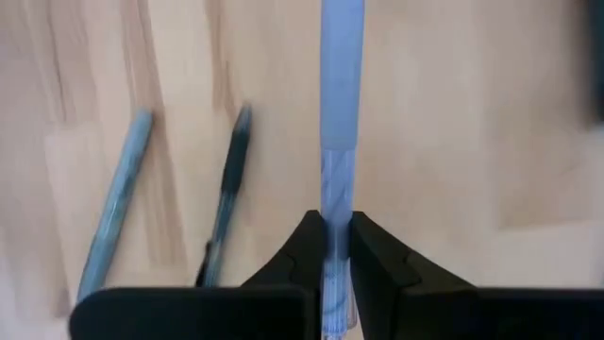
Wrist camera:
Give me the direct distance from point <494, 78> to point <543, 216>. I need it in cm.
Close to 7.9 cm.
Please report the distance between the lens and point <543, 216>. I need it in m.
0.163 m from the camera.
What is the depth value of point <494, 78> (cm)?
16.4 cm or so.
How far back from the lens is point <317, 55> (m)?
Its depth is about 0.178 m.
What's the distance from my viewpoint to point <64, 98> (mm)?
Depth: 207 mm.
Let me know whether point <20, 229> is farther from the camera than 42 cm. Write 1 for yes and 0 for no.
0
